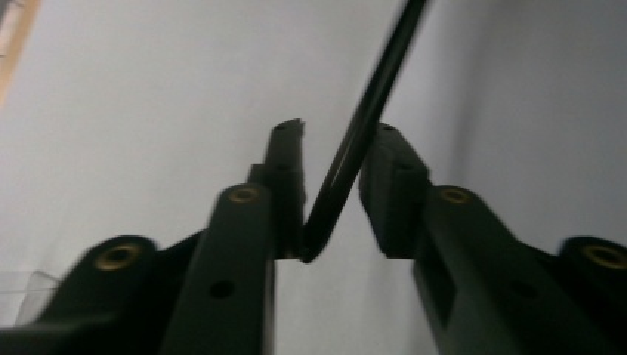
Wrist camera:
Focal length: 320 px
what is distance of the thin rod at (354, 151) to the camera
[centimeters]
Approx. 9.6 centimeters.

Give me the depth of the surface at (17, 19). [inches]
Approx. 15.1 inches.

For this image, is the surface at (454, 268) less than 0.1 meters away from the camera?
Yes.

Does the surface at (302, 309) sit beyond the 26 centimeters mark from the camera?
No.

